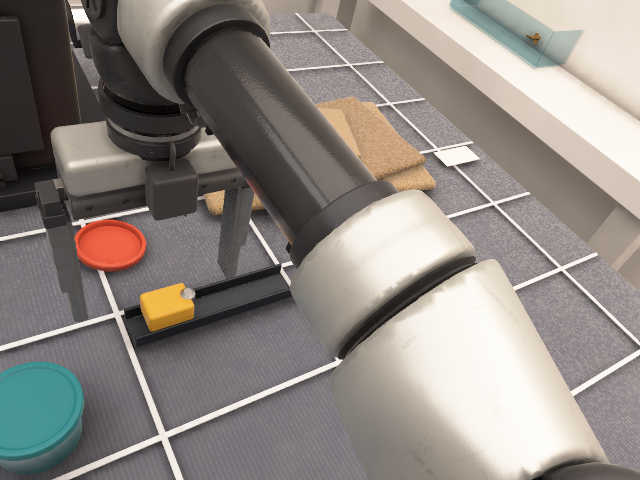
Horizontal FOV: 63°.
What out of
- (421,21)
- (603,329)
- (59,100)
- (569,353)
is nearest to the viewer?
(59,100)

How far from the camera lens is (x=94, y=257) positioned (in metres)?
0.610

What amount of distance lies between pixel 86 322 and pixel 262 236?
24.5 centimetres

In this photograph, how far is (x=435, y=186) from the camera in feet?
2.843

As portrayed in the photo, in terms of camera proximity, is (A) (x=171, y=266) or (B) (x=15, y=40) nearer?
(B) (x=15, y=40)

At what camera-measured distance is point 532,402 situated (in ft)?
0.512

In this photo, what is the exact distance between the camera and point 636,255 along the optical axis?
101.2 centimetres

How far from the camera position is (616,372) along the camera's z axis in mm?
666

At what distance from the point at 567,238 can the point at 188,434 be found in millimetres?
654

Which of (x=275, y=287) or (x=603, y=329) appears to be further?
(x=603, y=329)

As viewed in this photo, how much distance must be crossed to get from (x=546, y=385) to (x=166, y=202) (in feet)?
0.898

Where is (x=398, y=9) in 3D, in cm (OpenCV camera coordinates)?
(17.3, -50.7, 114.9)

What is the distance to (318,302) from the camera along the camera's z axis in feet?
0.642

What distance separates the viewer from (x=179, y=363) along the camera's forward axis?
1.802ft

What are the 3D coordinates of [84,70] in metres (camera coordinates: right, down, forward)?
(-0.401, -0.289, 0.890)

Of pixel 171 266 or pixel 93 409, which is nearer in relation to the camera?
pixel 93 409

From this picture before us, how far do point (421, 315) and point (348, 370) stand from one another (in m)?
0.032

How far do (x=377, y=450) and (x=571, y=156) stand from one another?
84.4 cm

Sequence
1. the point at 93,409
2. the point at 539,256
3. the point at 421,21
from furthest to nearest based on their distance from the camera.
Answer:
the point at 421,21
the point at 539,256
the point at 93,409

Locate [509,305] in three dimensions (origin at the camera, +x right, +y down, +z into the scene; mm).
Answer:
(65, 22, 179)

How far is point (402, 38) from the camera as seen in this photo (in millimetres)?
1415

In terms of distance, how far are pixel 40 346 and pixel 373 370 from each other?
47.4 centimetres

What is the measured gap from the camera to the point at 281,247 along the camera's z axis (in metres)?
0.697
